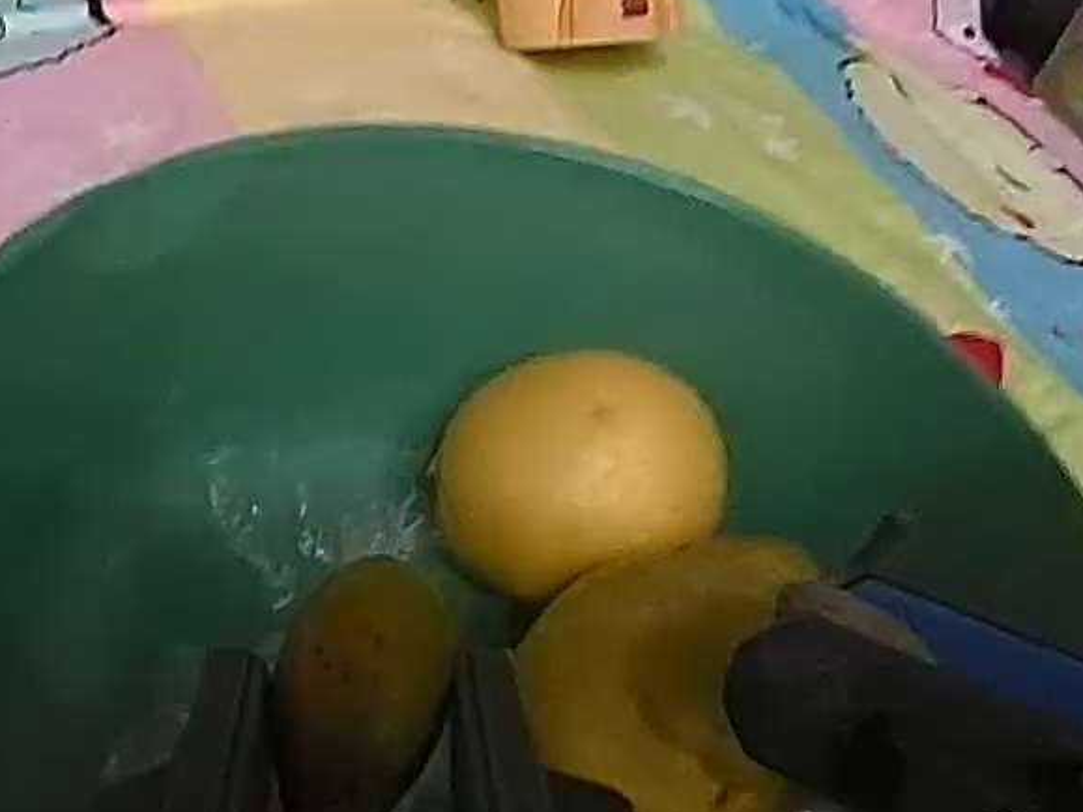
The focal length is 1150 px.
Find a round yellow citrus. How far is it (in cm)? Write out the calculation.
Pixel: (571, 464)
Opposite edges: (440, 517), (709, 411)
Size in the image = √((709 − 440)² + (517 − 411)²) = 289 px
Actual size ≈ 5.6 cm
Depth = focal length × actual size / size in the image = 1150 × 5.6 / 289 = 22.3 cm
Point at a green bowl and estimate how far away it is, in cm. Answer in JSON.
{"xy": [186, 397], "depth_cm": 21.1}
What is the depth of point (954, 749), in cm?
10.1
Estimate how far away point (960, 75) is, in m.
0.538
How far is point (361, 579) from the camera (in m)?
0.122
